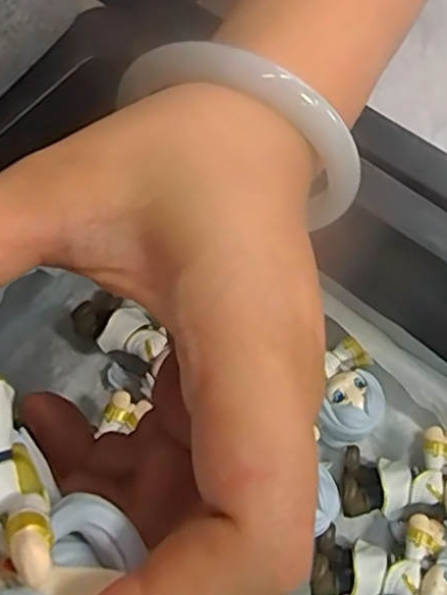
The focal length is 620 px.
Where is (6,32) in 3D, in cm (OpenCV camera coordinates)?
(-6.3, -7.9, 18.7)

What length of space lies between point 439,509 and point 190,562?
170 millimetres

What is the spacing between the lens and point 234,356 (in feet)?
0.323

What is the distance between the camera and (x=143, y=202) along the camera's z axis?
4.51 inches

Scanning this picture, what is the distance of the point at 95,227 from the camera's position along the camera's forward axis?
0.380ft

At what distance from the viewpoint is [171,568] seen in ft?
0.300

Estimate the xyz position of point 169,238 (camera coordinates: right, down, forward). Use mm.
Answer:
(-9, -11, 110)

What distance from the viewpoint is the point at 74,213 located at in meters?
0.115

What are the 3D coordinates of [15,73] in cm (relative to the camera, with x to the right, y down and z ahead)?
(-6.5, -7.2, 20.2)

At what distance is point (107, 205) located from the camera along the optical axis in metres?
0.116

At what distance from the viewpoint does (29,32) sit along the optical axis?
0.634ft

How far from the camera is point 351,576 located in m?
0.223

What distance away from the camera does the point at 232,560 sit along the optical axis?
0.089m
